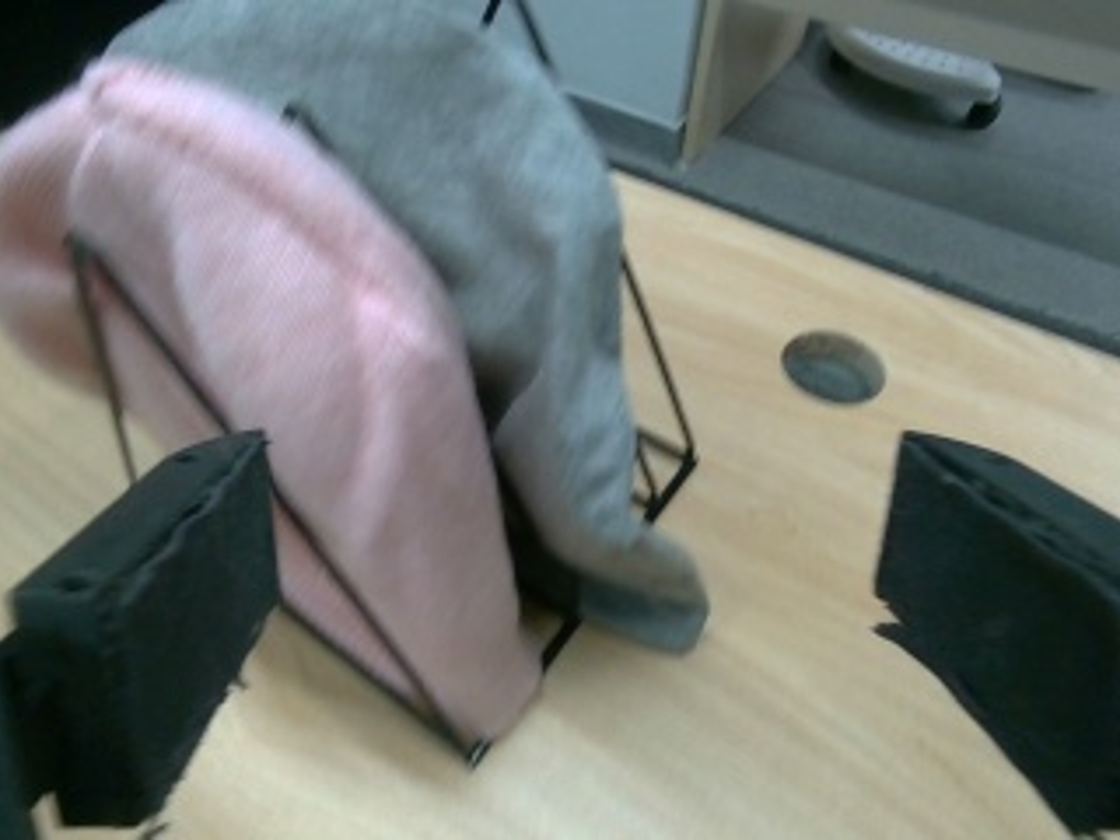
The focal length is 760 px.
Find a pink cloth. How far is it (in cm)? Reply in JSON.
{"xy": [299, 351], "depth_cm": 16.5}
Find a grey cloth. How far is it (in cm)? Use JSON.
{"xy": [474, 173], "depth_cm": 19.8}
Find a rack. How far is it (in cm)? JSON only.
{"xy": [474, 750], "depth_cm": 25.8}
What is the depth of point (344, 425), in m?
0.172
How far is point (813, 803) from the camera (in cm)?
24.9
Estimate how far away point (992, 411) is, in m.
0.352
